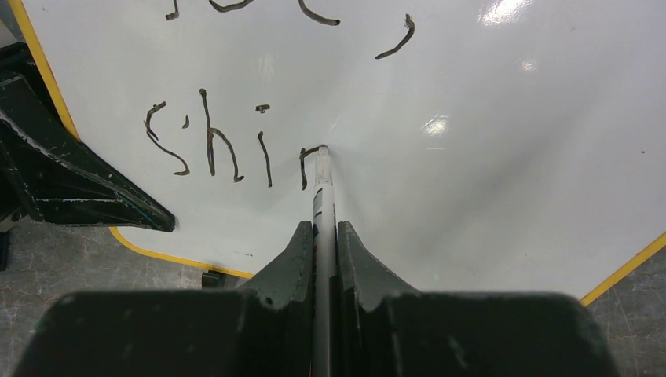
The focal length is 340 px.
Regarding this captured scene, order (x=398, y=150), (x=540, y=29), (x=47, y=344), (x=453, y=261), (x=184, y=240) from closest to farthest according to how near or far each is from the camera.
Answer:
(x=47, y=344) → (x=540, y=29) → (x=398, y=150) → (x=453, y=261) → (x=184, y=240)

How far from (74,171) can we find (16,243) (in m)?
0.156

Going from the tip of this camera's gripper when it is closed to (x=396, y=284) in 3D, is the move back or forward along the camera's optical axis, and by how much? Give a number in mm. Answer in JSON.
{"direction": "back", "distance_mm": 68}

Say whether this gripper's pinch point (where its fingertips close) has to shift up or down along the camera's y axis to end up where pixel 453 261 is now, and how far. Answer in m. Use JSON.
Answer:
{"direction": "down", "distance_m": 0.030}

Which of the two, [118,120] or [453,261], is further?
[453,261]

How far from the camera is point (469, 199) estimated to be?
18.8cm

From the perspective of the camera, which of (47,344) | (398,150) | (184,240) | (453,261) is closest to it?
(47,344)

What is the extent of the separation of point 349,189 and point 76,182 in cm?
17.0

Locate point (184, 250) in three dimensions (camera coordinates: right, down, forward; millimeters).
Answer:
(-113, 46, 260)

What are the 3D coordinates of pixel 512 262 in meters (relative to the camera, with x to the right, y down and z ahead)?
(0.116, 0.047, 0.216)

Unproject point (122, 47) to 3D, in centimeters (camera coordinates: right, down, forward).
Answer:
(-9.9, -6.8, 16.0)

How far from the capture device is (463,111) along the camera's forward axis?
15.6 cm

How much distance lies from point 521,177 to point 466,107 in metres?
0.052

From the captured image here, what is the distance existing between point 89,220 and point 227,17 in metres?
0.173

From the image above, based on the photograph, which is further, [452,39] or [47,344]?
[452,39]

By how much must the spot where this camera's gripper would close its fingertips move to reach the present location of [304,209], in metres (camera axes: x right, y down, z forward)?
(-0.016, -0.005, 0.063)

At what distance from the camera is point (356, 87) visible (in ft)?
0.512

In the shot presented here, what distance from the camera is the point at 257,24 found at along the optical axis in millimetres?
144

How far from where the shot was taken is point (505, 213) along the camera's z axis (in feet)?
0.627

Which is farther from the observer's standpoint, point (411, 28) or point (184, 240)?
point (184, 240)

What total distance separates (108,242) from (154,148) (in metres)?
0.144

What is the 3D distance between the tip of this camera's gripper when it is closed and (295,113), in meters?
0.061

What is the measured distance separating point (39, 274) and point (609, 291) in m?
0.505

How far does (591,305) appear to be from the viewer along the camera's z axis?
307 millimetres

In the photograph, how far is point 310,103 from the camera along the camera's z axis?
0.165 m

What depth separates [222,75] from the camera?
0.162 metres

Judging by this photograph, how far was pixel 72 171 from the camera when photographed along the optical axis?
0.671 feet
